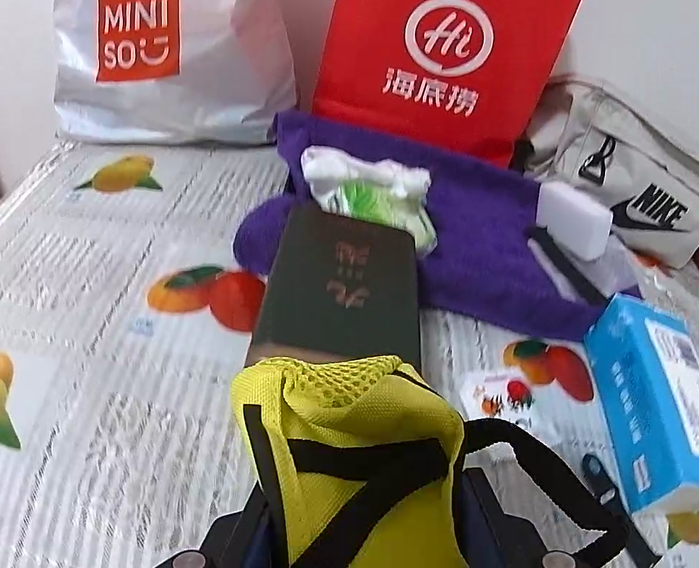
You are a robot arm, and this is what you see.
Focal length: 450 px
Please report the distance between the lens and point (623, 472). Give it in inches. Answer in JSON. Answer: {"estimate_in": 9.5}
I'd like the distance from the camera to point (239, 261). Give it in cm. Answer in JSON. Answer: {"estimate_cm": 29.6}
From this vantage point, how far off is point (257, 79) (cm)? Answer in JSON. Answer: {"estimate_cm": 38.1}
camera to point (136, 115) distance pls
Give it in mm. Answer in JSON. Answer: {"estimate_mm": 369}
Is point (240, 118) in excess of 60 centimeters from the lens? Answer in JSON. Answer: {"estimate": false}
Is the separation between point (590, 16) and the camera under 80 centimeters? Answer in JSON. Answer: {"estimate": true}
